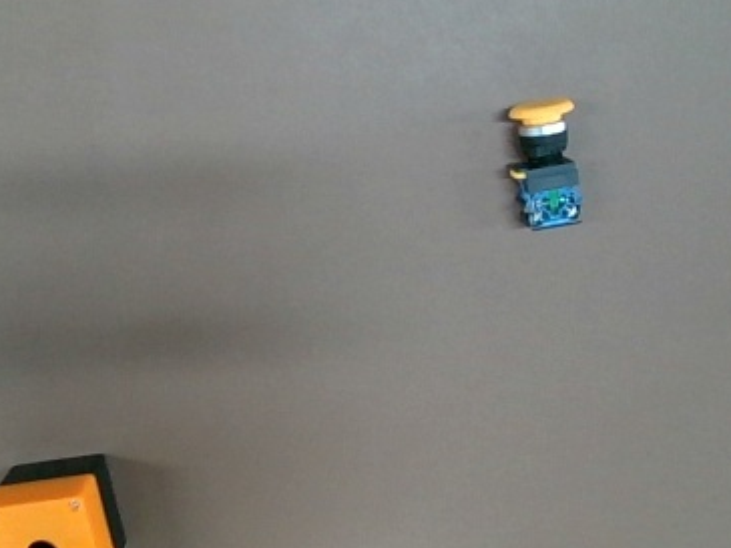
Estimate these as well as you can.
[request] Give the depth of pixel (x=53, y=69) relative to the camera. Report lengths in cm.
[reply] 48.3
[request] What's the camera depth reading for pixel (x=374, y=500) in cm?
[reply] 57.0
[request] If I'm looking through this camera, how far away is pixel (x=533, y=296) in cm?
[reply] 54.1
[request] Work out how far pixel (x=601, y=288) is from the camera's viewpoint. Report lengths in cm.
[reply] 54.3
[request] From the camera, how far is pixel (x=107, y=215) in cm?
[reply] 50.7
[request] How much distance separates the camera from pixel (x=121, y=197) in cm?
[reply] 50.4
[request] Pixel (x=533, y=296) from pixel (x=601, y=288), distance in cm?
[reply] 4.7
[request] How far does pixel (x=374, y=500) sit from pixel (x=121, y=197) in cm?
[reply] 28.3
